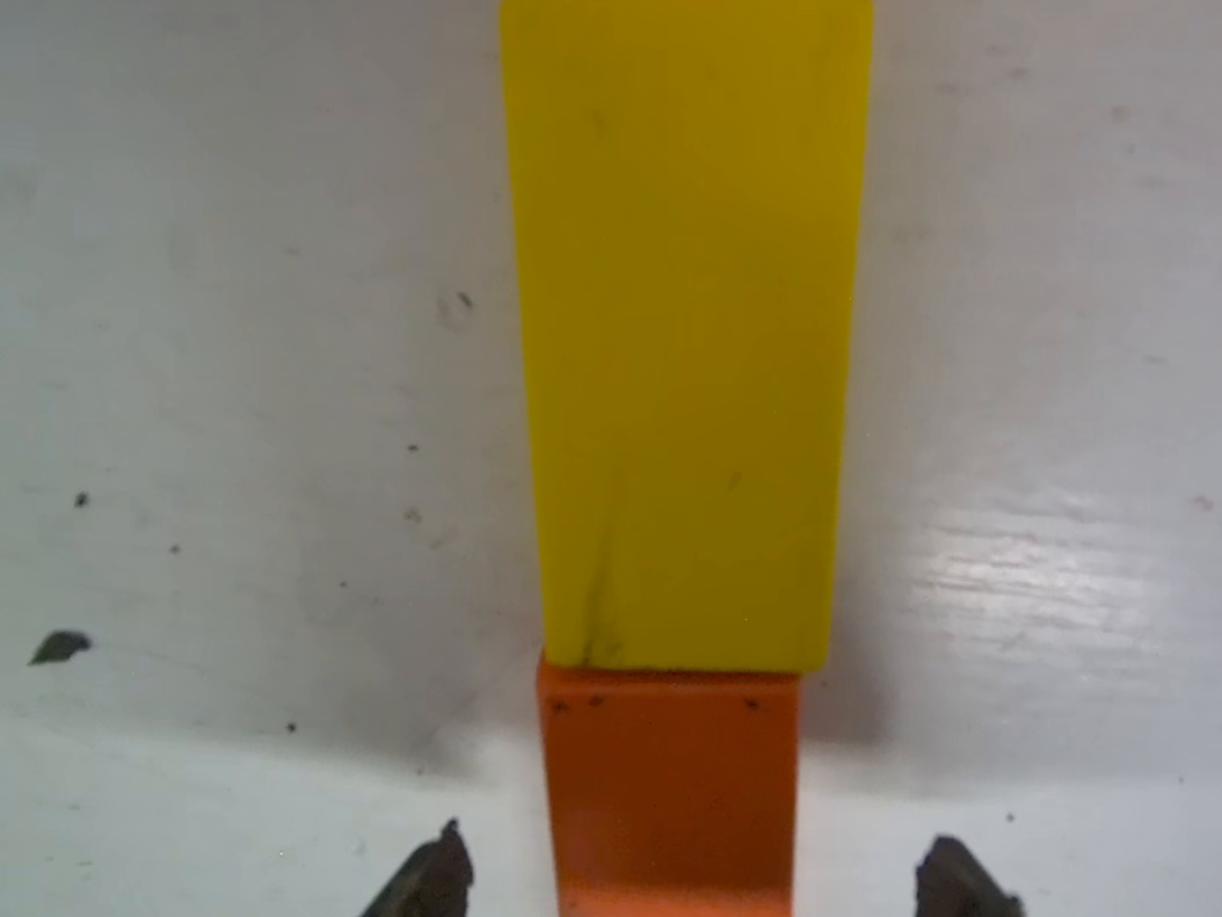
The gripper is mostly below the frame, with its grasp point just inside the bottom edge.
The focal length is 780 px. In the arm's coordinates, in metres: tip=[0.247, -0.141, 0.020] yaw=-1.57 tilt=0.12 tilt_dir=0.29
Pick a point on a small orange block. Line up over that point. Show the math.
Small orange block: pixel (670, 755)
Going straight down, the gripper lands at: (693, 880)
Gap right in the image ≈ -0.002 m
Gap up in the image ≈ 0.020 m
Image right, in the arm's axes = (cos(yaw), sin(yaw)) = (cos(-1.57), sin(-1.57)) = (0.001, -1.000)
Image up, in the arm's axes = (-sin(yaw), cos(yaw)) = (1.000, 0.001)
Move = gap right × image right + gap up × image up = -0.002 × (0.001, -1.000) + 0.020 × (1.000, 0.001) = (0.020, 0.002) m
Target = tip + move = (0.247, -0.141) + (0.020, 0.002) = (0.267, -0.139) m
Distance to move = √(0.020² + 0.002²) = 0.02010 m
Already lined up (within 0.02 m)? 0.02010 ≥ 0.02, so no
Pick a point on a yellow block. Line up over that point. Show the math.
Yellow block: pixel (685, 103)
Going straight down, the gripper lands at: (693, 880)
Gap right in the image ≈ 0.000 m
Gap up in the image ≈ 0.082 m
Image right, in the arm's axes = (cos(yaw), sin(yaw)) = (cos(-1.57), sin(-1.57)) = (0.001, -1.000)
Image up, in the arm's axes = (-sin(yaw), cos(yaw)) = (1.000, 0.001)
Move = gap right × image right + gap up × image up = 0.000 × (0.001, -1.000) + 0.082 × (1.000, 0.001) = (0.082, 0.000) m
Target = tip + move = (0.247, -0.141) + (0.082, 0.000) = (0.329, -0.141) m
Distance to move = √(0.082² + 0.000²) = 0.082 m
Already lined up (within 0.02 m)? 0.082 ≥ 0.02, so no
